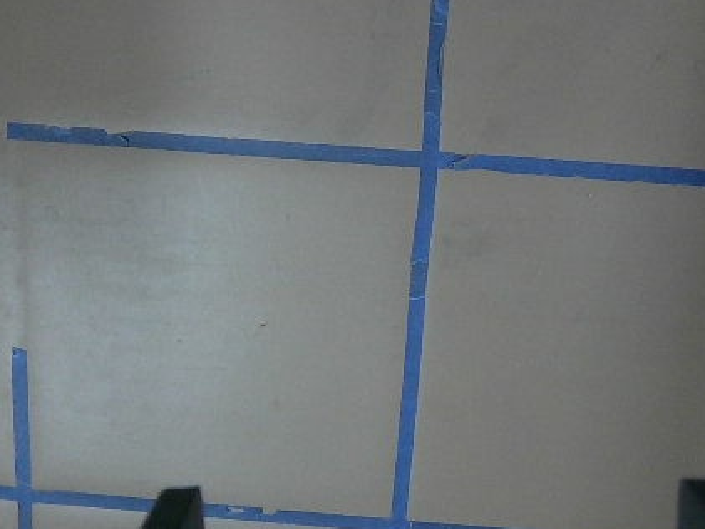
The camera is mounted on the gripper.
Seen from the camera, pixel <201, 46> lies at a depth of 439 mm.
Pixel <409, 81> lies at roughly 434 mm from the camera.
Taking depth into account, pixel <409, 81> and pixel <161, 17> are 145 mm apart.
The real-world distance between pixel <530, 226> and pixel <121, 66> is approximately 255 mm.
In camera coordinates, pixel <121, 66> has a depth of 445 mm.
